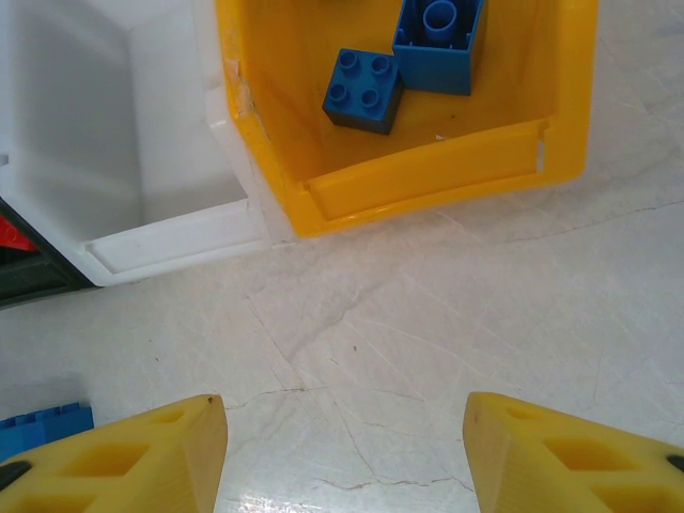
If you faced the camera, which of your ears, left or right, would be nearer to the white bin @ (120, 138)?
Right
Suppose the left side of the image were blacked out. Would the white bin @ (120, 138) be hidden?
Yes
